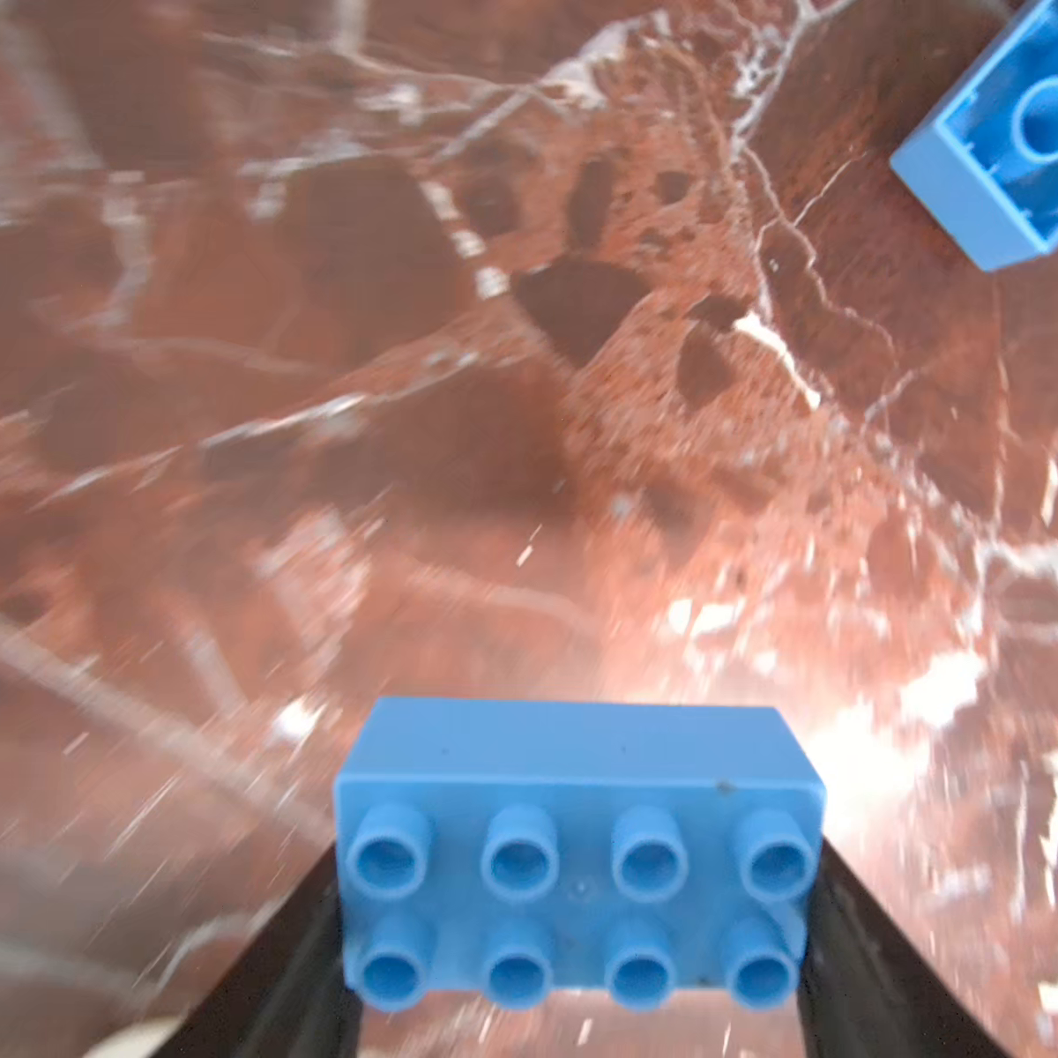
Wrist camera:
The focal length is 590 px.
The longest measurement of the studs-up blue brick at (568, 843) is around 6 cm.
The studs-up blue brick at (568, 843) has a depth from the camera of 8 cm.
